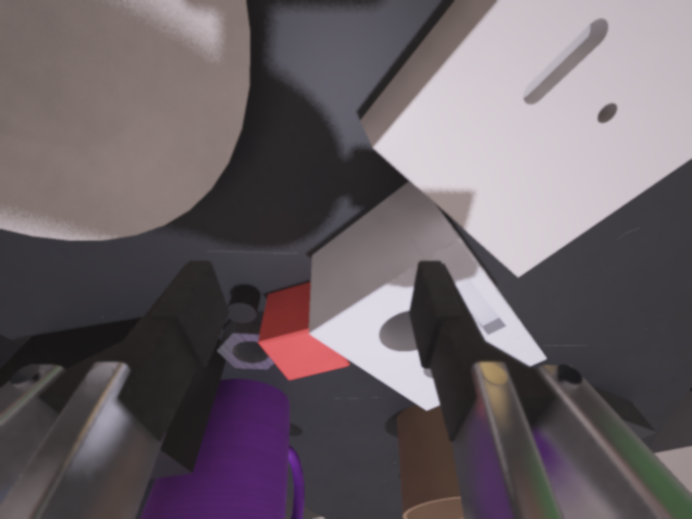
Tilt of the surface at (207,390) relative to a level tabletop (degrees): 90 degrees
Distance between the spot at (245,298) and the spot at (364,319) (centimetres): 8.7 cm
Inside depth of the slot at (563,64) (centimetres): 0.7 cm
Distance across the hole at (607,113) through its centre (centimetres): 0.6 cm
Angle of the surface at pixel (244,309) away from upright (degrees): 89 degrees
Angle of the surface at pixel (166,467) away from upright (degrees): 90 degrees
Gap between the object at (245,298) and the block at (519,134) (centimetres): 11.9 cm
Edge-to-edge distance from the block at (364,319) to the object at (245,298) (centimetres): 4.5 cm
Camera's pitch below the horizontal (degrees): 53 degrees
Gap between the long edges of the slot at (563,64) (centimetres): 0.7 cm
